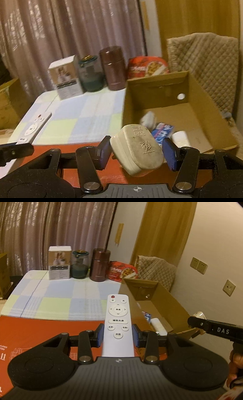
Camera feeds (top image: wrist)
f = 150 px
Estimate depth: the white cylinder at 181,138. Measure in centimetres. 38.8 centimetres.
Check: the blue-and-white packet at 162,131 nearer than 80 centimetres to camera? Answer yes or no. Yes.
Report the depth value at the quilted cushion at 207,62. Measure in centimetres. 71.8 centimetres.
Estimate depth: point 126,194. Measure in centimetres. 5.3 centimetres.
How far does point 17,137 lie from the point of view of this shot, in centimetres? 58.9 centimetres.
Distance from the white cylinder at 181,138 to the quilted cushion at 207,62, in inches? 20.8 inches.
